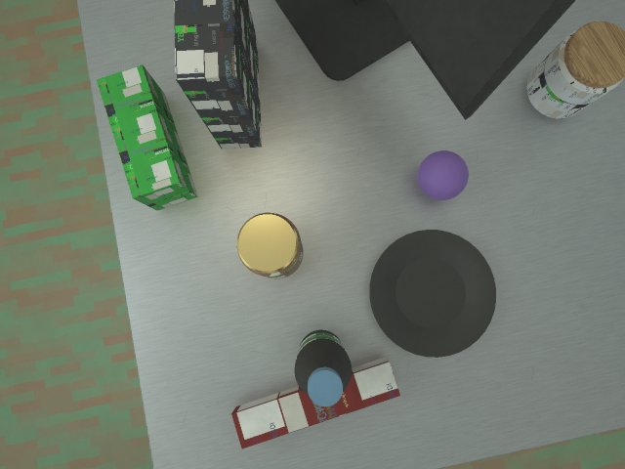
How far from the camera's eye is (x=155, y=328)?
0.639 metres

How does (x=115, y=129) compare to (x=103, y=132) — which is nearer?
(x=115, y=129)

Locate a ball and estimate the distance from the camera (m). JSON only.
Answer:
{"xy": [442, 175], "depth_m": 0.597}

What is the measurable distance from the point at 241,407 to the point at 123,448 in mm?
1014

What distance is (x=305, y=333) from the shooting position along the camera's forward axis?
2.092 feet

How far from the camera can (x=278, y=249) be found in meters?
0.507

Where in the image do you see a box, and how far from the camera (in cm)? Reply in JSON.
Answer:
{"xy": [304, 412], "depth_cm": 58.9}

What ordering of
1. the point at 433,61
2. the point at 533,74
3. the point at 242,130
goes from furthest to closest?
the point at 533,74 > the point at 242,130 > the point at 433,61

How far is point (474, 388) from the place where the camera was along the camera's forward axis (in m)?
0.629

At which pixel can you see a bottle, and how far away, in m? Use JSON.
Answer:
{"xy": [322, 366], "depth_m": 0.429}

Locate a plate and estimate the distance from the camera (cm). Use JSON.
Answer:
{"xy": [433, 293], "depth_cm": 63.9}

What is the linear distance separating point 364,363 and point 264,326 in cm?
14.2

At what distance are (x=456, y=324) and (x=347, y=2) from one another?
47.4 centimetres

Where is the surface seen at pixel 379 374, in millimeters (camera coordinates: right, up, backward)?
(83, -174, -594)

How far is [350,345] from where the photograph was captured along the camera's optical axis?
636mm

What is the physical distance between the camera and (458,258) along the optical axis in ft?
2.096

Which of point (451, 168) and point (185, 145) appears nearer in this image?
point (451, 168)

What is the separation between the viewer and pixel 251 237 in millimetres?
509

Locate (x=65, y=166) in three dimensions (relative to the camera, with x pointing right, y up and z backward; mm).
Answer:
(-777, 214, -1505)

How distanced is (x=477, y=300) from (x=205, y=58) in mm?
445

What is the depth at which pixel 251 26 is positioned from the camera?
61.2cm
